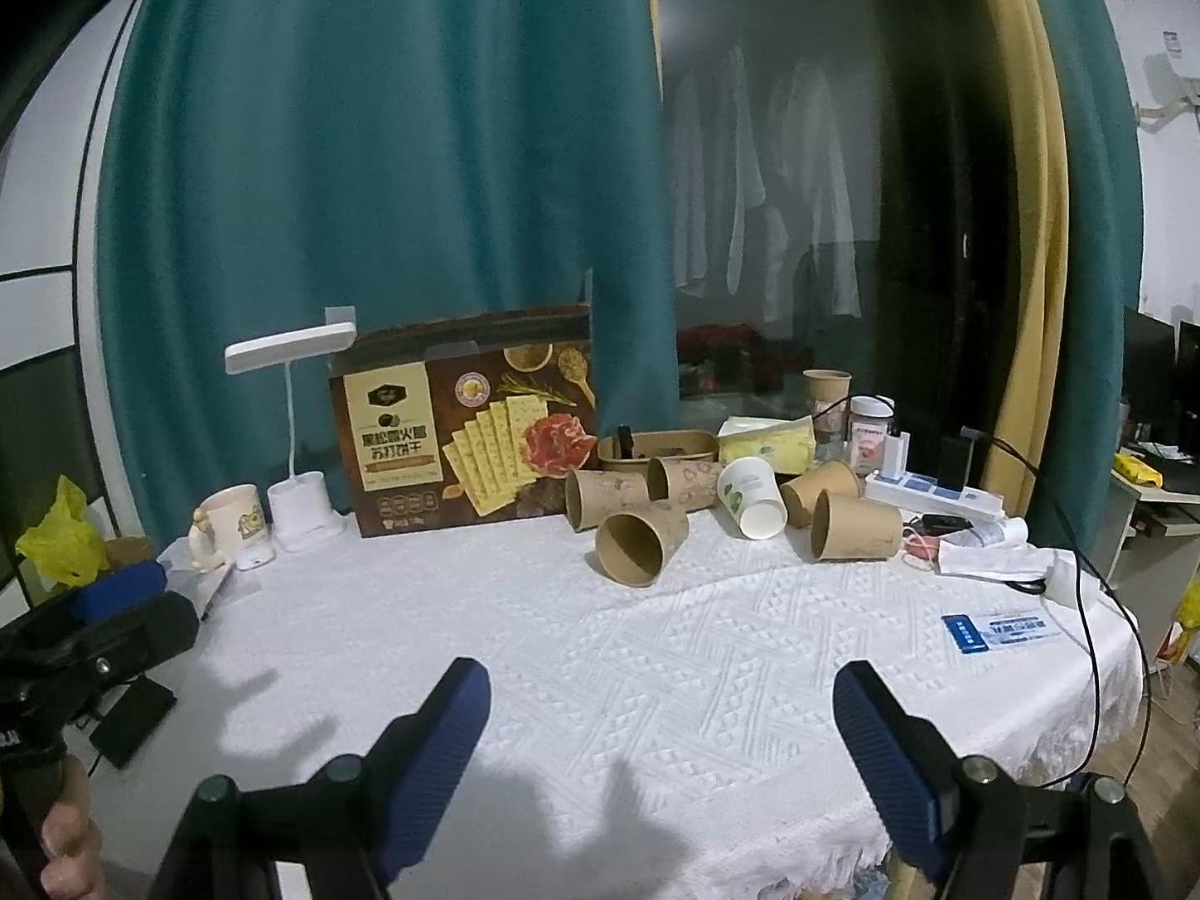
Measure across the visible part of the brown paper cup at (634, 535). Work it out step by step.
True size ≈ 7.5 cm
Edges: (609, 517), (668, 560)
Size in pixels = sqrt((668 - 609)^2 + (560 - 517)^2) = 73 px
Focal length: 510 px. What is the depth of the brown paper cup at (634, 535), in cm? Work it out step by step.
Distance = focal length * true size / size in pixels = 510 * 7.5 / 73 = 52.4 cm
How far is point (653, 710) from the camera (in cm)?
34.4
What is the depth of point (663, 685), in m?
0.367
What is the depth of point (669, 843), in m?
0.247
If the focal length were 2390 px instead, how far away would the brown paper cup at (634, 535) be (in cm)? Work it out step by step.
Distance = focal length * true size / size in pixels = 2390 * 7.5 / 73 = 245.5 cm
